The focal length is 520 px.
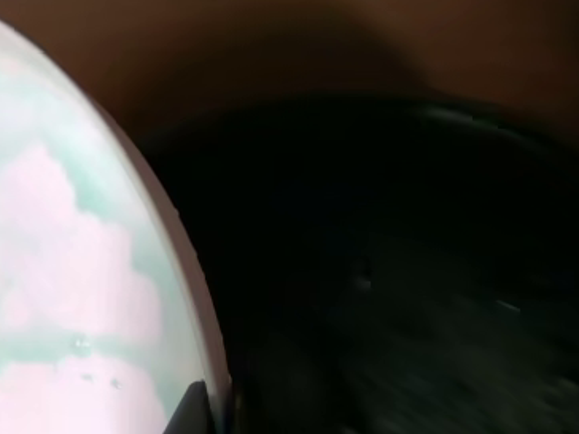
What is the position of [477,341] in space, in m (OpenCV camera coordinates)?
(0.079, 0.053, 0.231)

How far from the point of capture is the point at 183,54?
0.954ft

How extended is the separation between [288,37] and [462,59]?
87 mm

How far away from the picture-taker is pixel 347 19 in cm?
27.7

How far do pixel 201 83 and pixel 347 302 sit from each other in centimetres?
14.3

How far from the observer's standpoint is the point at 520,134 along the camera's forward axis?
23.8cm

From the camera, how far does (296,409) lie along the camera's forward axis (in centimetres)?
23.6

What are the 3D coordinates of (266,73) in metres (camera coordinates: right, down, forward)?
(-0.013, -0.076, 0.279)

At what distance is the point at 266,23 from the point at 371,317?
166mm

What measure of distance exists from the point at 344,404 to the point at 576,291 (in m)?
0.107

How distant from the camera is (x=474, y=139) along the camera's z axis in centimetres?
24.4

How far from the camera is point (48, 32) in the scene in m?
0.313

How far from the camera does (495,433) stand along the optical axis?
0.221m

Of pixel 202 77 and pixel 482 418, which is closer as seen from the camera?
pixel 482 418

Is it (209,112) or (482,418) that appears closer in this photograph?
(482,418)

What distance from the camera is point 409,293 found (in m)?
0.240

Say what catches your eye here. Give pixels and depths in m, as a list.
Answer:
- tray [473,301]: 0.235 m
